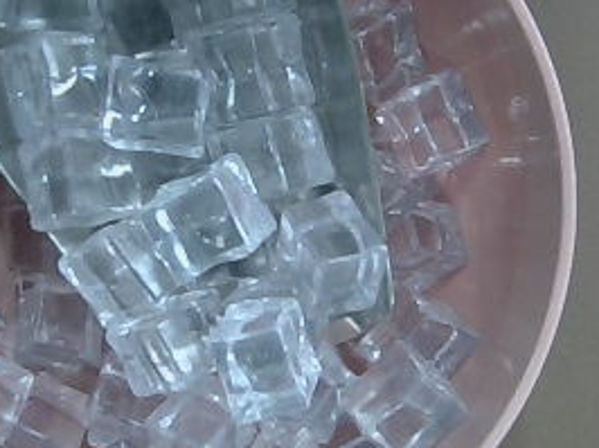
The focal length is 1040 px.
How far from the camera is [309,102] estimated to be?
0.862 ft

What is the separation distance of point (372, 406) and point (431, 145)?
3.02 inches

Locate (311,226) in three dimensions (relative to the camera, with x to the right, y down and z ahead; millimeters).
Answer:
(3, 1, 262)

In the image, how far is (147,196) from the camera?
261 mm

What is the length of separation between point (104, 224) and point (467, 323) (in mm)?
105

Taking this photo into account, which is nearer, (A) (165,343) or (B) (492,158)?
(A) (165,343)

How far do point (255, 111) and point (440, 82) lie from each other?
0.064 metres

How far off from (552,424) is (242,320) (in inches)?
5.55

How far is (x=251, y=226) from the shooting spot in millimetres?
255

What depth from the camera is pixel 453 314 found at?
29.6cm

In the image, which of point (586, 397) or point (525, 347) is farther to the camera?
point (586, 397)

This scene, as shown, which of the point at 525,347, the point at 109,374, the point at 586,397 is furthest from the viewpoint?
the point at 586,397

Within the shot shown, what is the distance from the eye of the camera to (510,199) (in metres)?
0.286

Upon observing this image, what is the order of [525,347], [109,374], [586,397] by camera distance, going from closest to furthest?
[525,347]
[109,374]
[586,397]

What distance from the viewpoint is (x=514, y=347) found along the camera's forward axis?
0.869 ft

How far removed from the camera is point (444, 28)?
290 millimetres

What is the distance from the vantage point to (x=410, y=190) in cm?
30.4

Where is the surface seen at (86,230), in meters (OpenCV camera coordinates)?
(-0.054, 0.002, 0.262)

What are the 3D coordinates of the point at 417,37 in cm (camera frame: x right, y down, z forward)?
(3.4, -5.4, 30.2)

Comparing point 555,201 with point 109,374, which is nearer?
point 555,201

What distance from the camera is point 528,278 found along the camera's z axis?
271 millimetres

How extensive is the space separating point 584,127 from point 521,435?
10.6cm

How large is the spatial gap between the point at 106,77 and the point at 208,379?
0.080 metres
